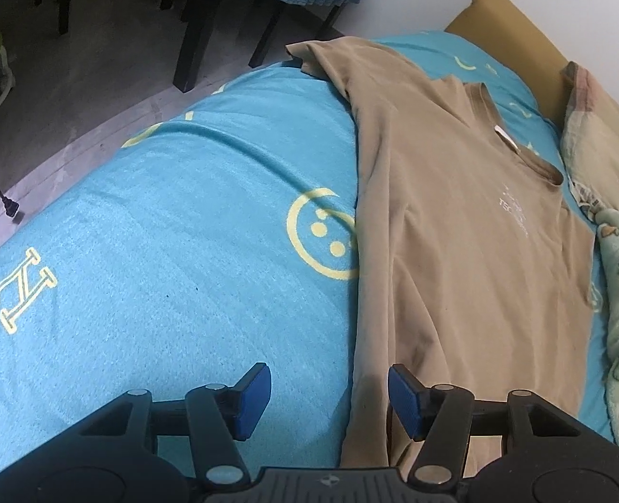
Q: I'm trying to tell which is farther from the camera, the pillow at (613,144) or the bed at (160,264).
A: the pillow
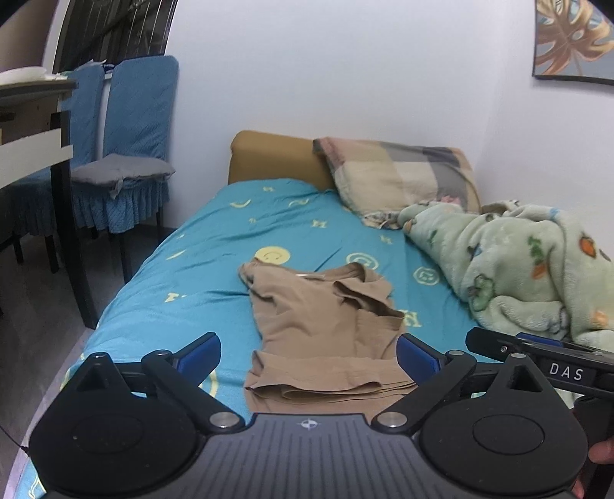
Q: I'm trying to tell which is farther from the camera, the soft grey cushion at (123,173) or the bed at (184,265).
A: the soft grey cushion
